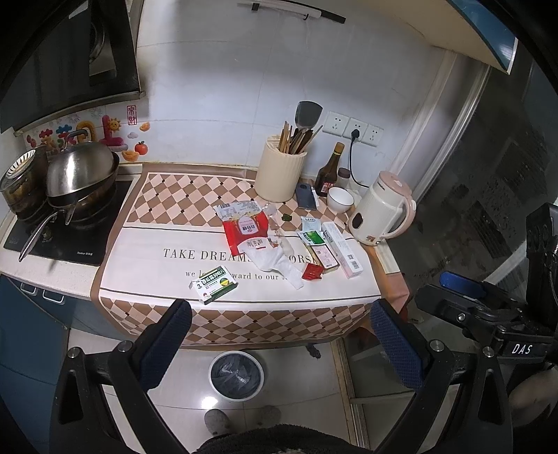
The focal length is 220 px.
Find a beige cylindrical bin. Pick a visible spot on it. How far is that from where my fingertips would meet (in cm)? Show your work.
Where the fingertips would meet: at (278, 290), depth: about 13.1 cm
Beige cylindrical bin: at (279, 169), depth: about 71.2 cm
Forward = object depth - fingertip depth = 71.2 - 13.1 = 58.1 cm
Right of the fingertips: about 0.4 cm
Down from the fingertips: about -25.6 cm
Straight-line distance = sqrt(forward^2 + right^2 + down^2) = sqrt(58.1^2 + 0.4^2 + (-25.6)^2) = 63.5 cm
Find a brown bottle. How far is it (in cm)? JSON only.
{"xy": [326, 178], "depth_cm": 84.7}
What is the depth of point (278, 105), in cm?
67.2
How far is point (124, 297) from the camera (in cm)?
43.1
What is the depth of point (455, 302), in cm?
9.6
